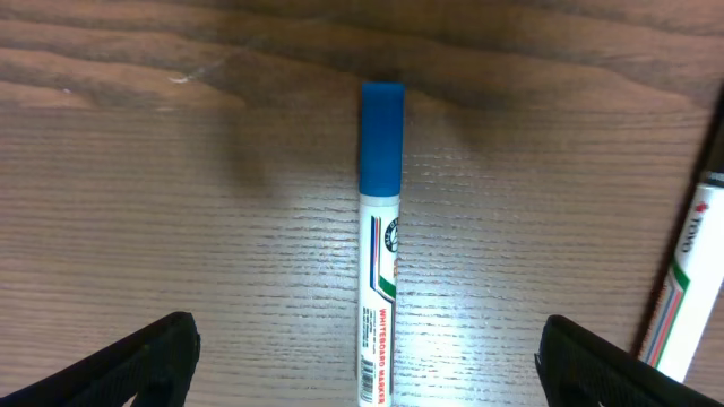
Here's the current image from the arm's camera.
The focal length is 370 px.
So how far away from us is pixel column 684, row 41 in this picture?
125mm.

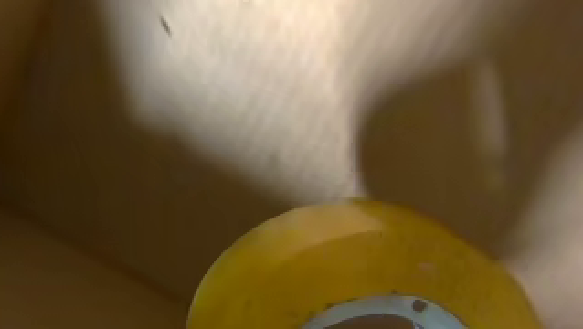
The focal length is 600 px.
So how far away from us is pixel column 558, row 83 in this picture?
134mm.

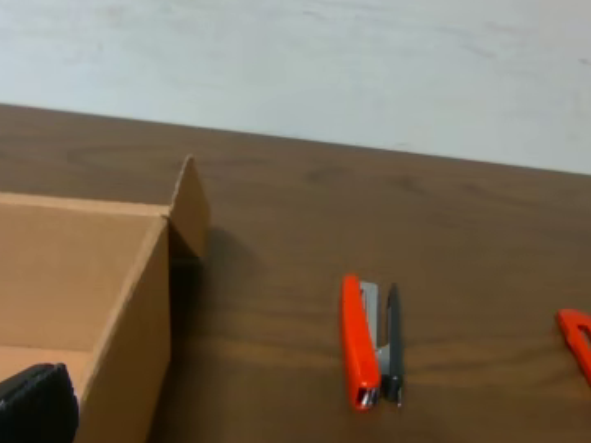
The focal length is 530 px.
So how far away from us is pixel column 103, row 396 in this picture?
193mm.

